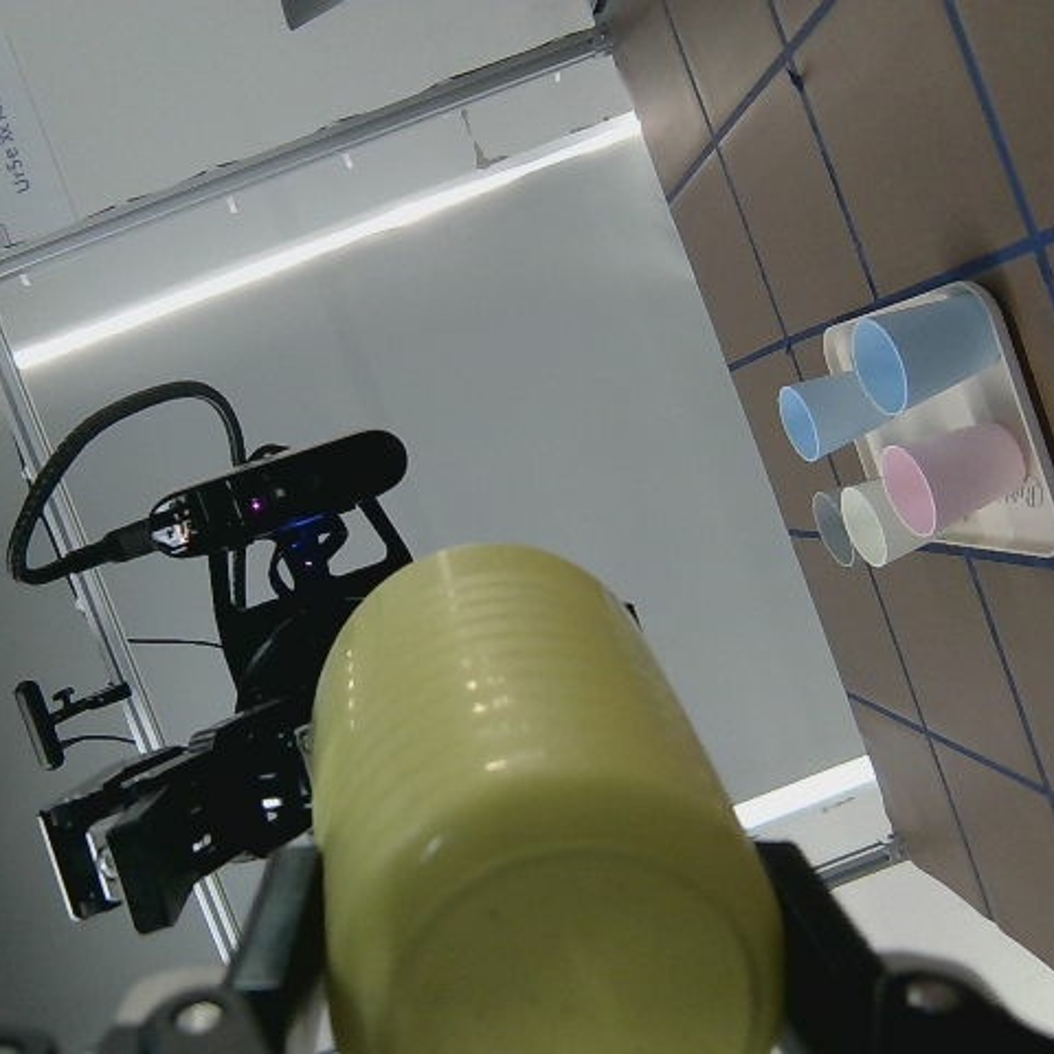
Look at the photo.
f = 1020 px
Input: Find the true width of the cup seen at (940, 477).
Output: 0.064 metres
